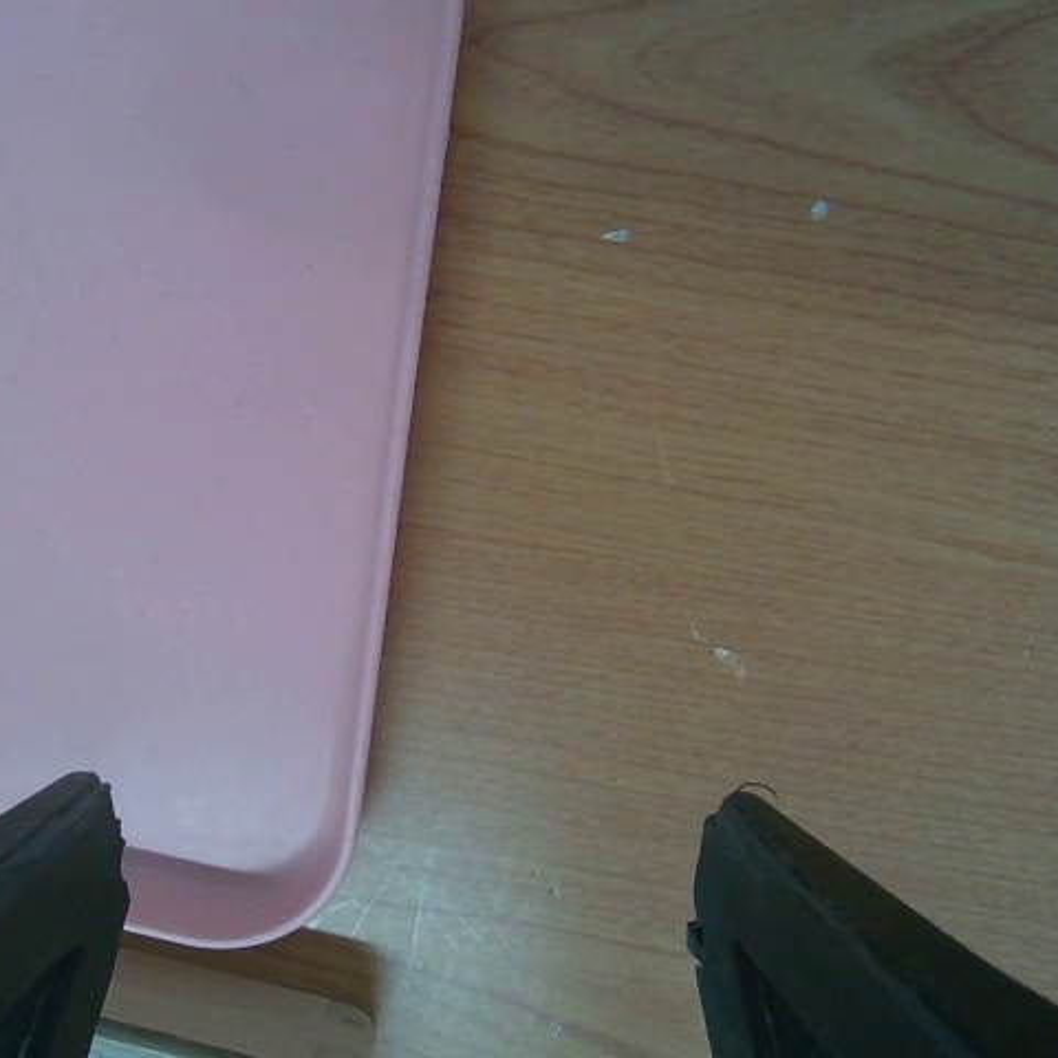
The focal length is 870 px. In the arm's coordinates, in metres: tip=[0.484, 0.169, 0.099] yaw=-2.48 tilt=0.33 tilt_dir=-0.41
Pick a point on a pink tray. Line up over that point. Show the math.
Pink tray: pixel (65, 274)
Going straight down, the gripper lands at: (485, 627)
Error right in the picture ~ -0.087 m
Error up in the picture ~ 0.072 m
Picture right, in the arm's axes = (cos(yaw), sin(yaw)) = (cos(-2.48), sin(-2.48)) = (-0.789, -0.614)
Picture up, in the arm's axes = (-sin(yaw), cos(yaw)) = (0.614, -0.789)
Move = error right * picture right + error up * picture up = -0.087 * (-0.789, -0.614) + 0.072 * (0.614, -0.789) = (0.113, -0.003) m
Target = tip + move = (0.484, 0.169) + (0.113, -0.003) = (0.597, 0.166) m
Length of the move = sqrt(0.113**2 + (-0.003)**2) = 0.113 m
Already lined up (within 0.02 m)? 0.113 >= 0.02, so no
